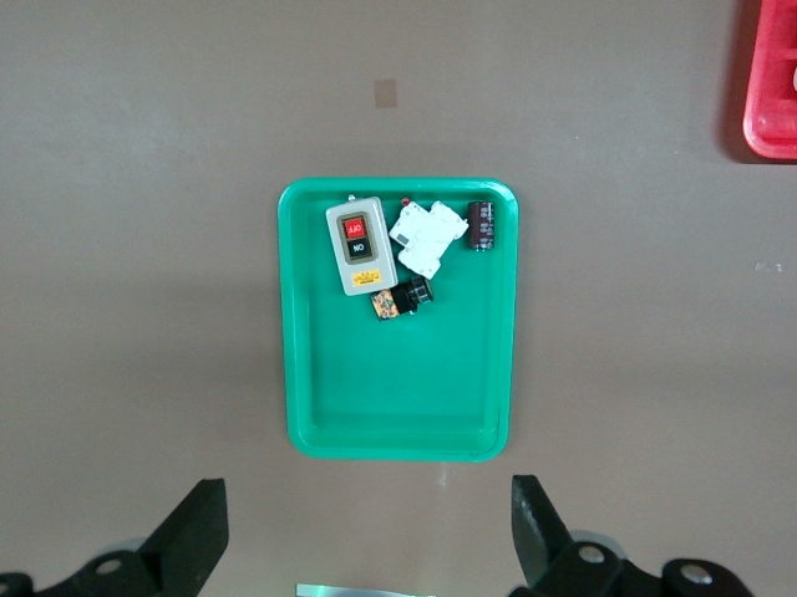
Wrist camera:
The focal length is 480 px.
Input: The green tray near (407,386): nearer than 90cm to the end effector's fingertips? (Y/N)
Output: Y
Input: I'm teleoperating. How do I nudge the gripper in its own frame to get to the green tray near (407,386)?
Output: right: 1.6cm; down: 7.6cm; forward: 42.3cm
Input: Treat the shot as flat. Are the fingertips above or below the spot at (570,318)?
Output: below
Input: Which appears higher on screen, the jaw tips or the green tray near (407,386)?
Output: the green tray near (407,386)
